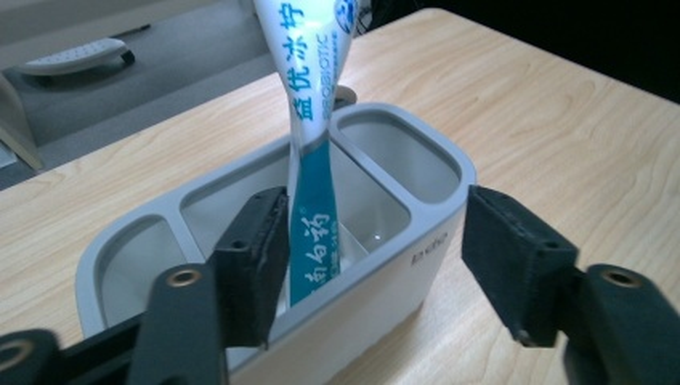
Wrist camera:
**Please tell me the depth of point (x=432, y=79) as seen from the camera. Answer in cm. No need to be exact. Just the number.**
38

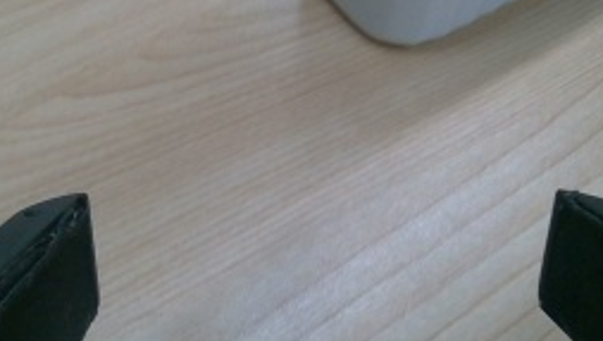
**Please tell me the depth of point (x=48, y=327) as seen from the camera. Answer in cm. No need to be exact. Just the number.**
7

